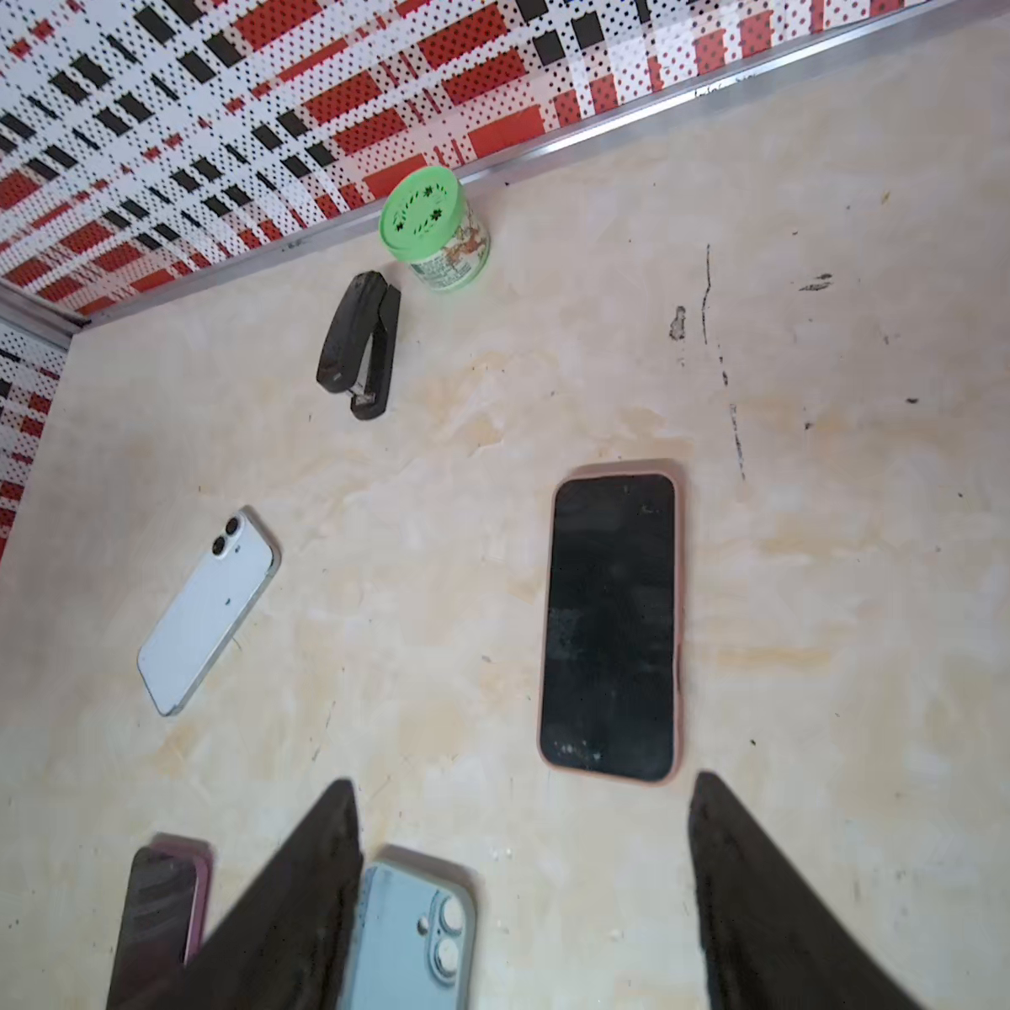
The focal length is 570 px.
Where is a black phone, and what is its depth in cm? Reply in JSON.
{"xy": [610, 671], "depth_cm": 29.1}
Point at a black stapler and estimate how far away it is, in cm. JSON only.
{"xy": [358, 352], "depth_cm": 40.7}
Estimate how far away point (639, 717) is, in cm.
27.9
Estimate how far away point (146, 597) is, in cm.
49.3
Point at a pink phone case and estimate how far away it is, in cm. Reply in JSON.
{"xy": [638, 468], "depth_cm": 32.7}
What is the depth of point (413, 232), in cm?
39.9
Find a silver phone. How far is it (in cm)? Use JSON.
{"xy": [223, 587], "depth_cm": 44.2}
